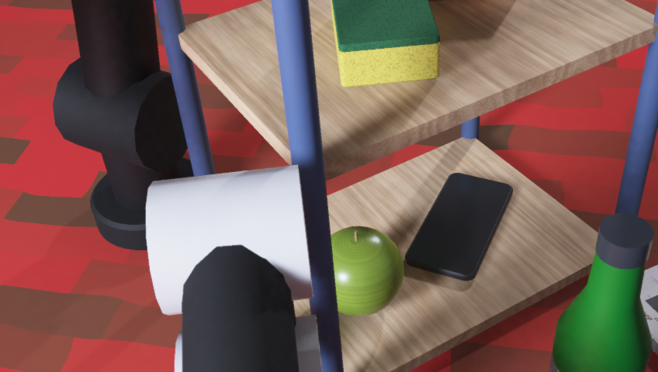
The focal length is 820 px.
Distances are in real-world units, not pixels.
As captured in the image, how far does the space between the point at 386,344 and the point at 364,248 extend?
0.086m

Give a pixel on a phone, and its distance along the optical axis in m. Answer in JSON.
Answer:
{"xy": [459, 226], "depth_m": 0.794}

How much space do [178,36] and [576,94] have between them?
1.751ft

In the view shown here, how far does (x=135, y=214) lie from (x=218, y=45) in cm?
25.4

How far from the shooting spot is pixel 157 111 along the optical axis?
2.468ft

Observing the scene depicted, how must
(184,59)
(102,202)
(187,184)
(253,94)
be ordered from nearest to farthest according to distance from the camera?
1. (187,184)
2. (253,94)
3. (184,59)
4. (102,202)

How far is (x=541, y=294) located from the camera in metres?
0.739

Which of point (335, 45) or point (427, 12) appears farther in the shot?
point (335, 45)

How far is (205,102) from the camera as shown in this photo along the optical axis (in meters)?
1.032

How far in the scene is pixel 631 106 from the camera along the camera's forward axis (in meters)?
0.961

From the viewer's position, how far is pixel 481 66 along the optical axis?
0.587 metres

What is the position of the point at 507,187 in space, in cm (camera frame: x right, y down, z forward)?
(18.0, 0.1, 83.3)

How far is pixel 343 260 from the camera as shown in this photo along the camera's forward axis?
2.247ft

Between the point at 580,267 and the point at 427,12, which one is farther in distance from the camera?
the point at 580,267

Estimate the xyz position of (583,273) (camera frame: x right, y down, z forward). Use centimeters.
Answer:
(23.5, 8.0, 75.8)

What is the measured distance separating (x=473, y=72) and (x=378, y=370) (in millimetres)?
260

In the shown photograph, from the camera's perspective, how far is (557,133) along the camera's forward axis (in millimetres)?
931

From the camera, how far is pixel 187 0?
1253mm
